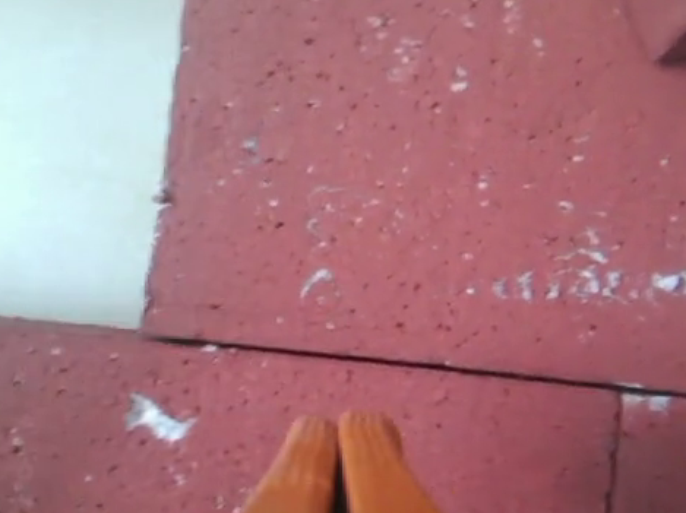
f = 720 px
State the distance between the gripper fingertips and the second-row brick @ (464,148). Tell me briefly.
The straight-line distance between the gripper tips and the second-row brick @ (464,148) is 10.0 cm.

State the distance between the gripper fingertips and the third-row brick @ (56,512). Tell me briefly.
The straight-line distance between the gripper tips and the third-row brick @ (56,512) is 10.2 cm.

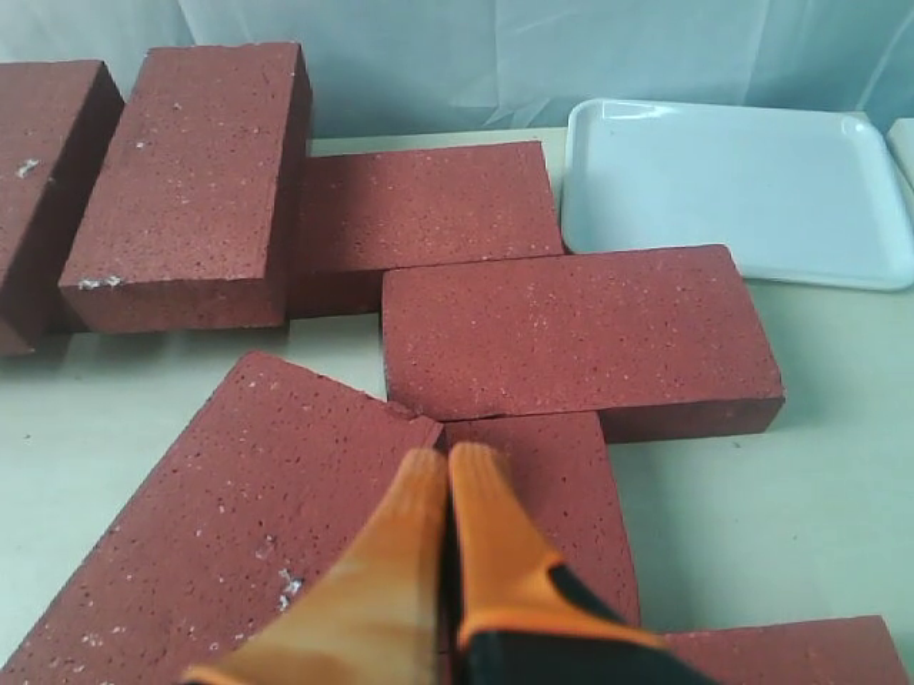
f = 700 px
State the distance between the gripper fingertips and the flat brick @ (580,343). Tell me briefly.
The straight-line distance between the gripper tips and the flat brick @ (580,343) is 32.4 cm.

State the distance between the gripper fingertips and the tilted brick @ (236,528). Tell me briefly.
The straight-line distance between the gripper tips and the tilted brick @ (236,528) is 23.6 cm.

